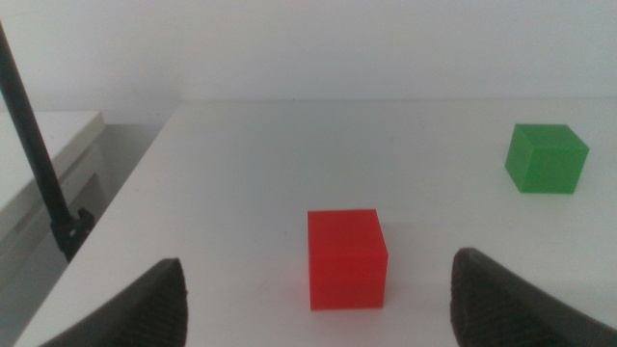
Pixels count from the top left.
1. how far do I still have to push forward to be even with the green cube at pixel 547,153
Reply in plain English.
That'd be 29.0 centimetres.
2. On which side, left or right, of the fingers is the green cube at pixel 547,153? Reply in plain English.
Right, I think.
